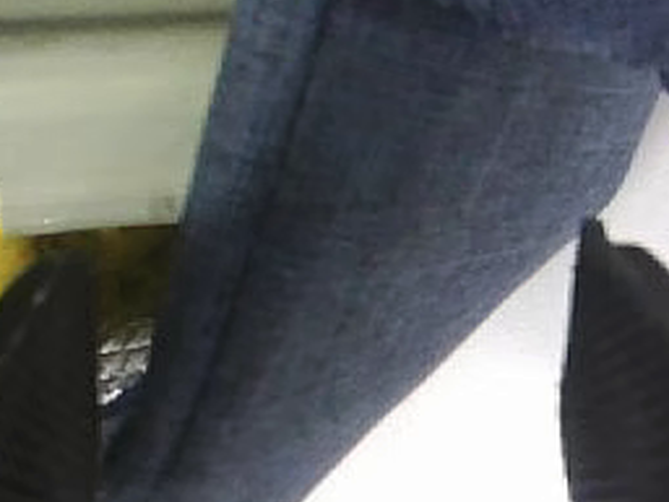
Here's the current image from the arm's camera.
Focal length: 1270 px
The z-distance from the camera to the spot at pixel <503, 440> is 0.287 metres.
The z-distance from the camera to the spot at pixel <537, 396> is 0.284 metres.
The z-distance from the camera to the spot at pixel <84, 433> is 0.116 metres.
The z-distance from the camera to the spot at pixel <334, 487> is 0.304 metres.
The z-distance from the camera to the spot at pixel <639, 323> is 0.102 metres.
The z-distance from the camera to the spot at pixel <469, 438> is 0.290 metres.
